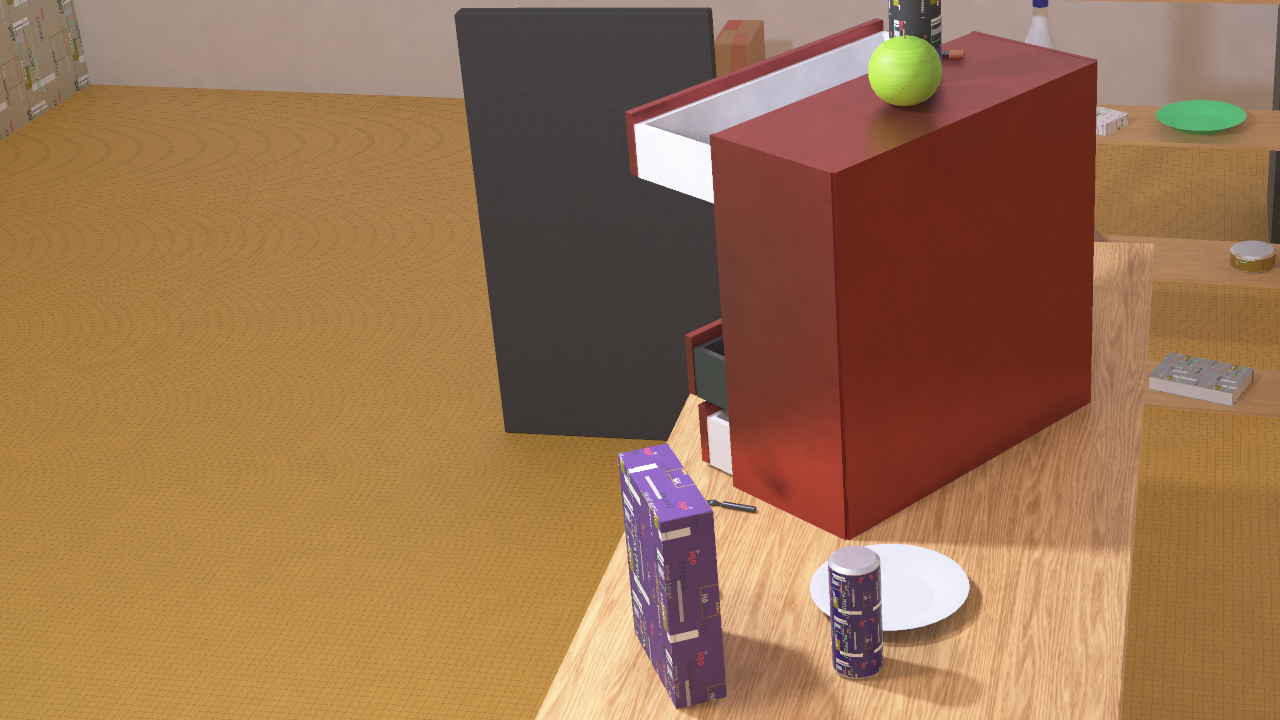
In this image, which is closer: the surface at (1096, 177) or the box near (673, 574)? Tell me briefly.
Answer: The box near (673, 574) is closest.
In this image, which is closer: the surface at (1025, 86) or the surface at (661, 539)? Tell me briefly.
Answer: The surface at (661, 539) is closest.
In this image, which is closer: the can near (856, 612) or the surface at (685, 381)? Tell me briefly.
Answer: The can near (856, 612) is closest.
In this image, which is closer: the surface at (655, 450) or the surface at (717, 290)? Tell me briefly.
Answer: The surface at (655, 450) is closest.
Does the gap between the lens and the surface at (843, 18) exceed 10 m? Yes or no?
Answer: No.
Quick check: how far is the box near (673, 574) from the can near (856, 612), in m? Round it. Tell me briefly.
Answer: It's about 0.2 m.
